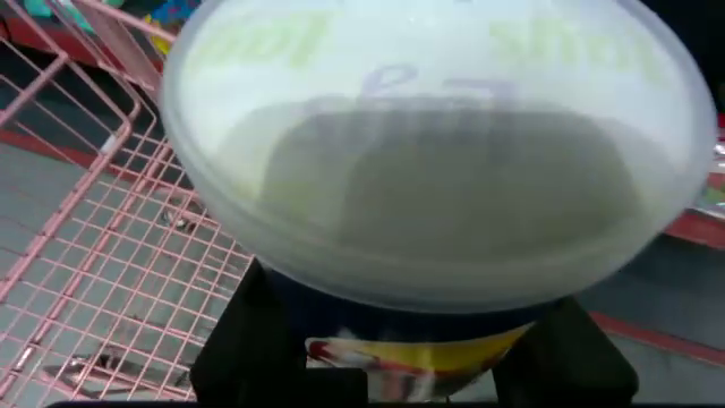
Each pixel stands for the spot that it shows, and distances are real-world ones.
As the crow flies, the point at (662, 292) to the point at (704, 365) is 18.6cm.
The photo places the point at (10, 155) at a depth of 103.0cm.
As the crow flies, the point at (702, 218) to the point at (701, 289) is 57.3cm.
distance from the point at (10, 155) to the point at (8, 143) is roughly 3.5cm
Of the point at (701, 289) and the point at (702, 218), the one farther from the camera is the point at (701, 289).
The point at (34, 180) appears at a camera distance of 101.1cm.
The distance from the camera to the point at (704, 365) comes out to 90.2cm.
